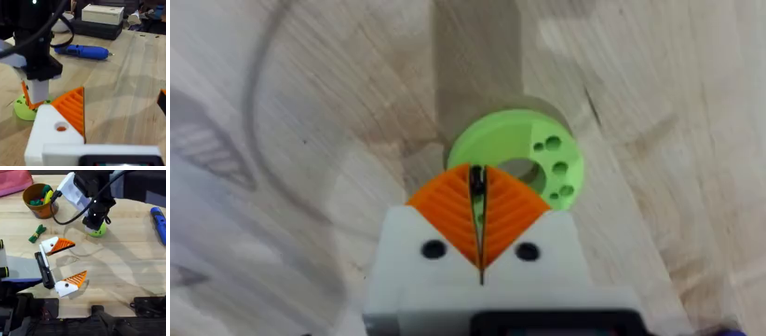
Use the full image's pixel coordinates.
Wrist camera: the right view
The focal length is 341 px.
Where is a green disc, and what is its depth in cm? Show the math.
Position in the image: (517, 154)
Endpoints: (465, 129), (583, 173)
Size in the image = √((583 − 465)² + (173 − 129)²) = 126 px
Real size ≈ 8.0 cm
Distance from the camera = focal length × real size / size in the image = 341 × 8.0 / 126 = 21.7 cm
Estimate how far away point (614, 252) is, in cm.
28.3
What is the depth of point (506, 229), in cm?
15.4
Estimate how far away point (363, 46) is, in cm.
18.9
